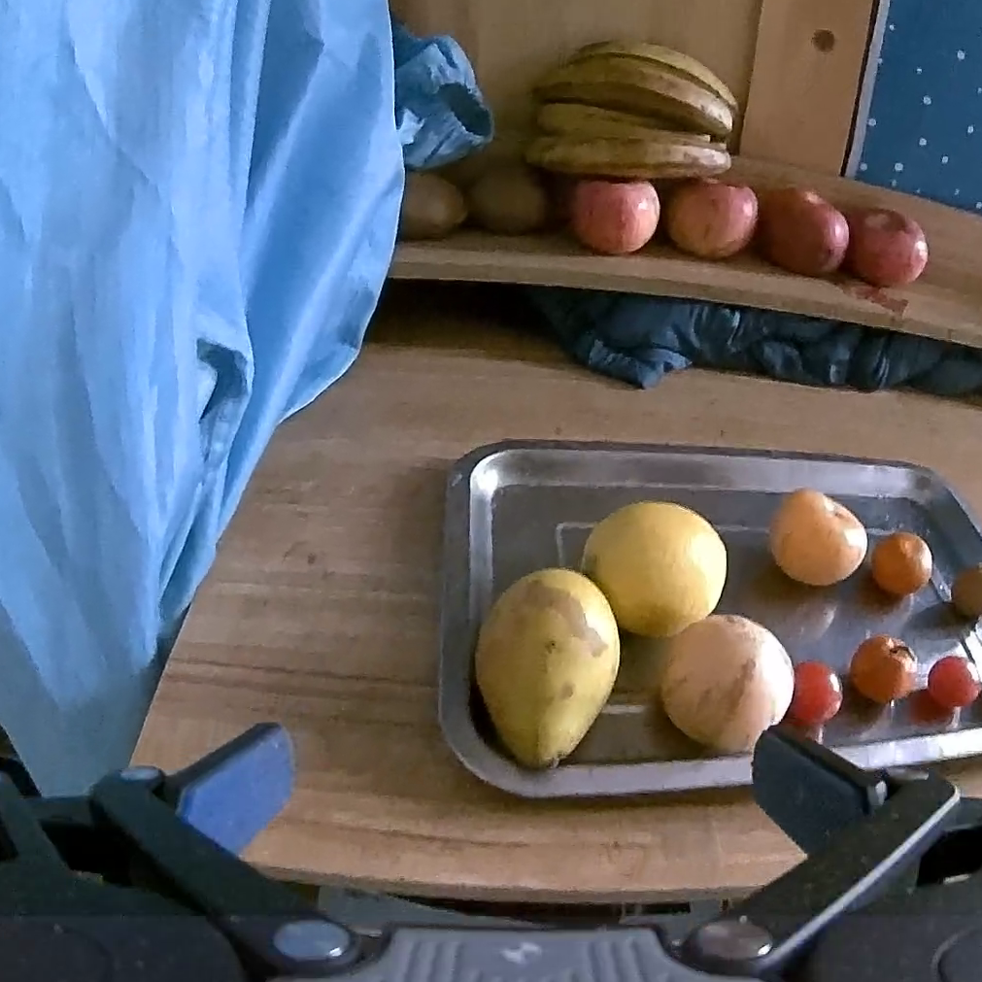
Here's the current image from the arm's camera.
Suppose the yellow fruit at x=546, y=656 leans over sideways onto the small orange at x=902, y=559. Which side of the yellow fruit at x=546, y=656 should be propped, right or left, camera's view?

Right.

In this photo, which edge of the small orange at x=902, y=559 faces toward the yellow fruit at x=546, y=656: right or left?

Left.

